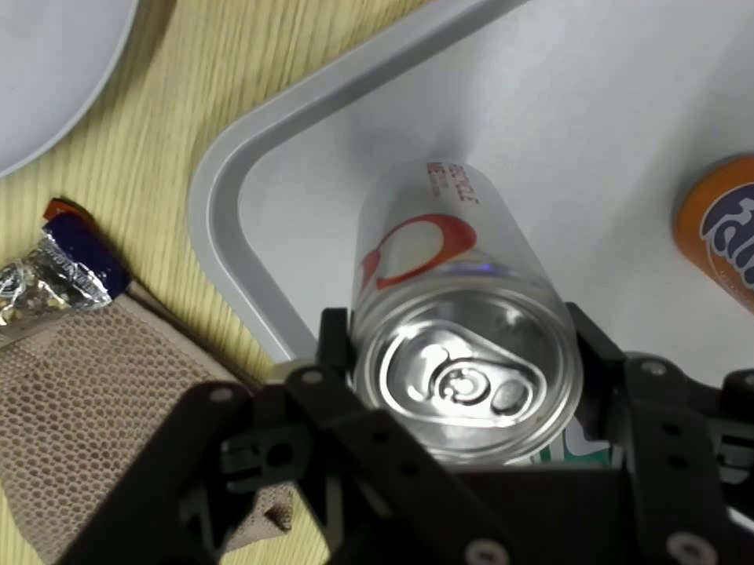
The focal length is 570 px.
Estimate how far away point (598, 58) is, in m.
0.237
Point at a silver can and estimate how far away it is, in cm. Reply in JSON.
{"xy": [469, 366], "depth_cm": 14.1}
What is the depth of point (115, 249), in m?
0.280
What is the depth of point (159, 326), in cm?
28.6
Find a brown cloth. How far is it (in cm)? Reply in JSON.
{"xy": [78, 391], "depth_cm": 30.0}
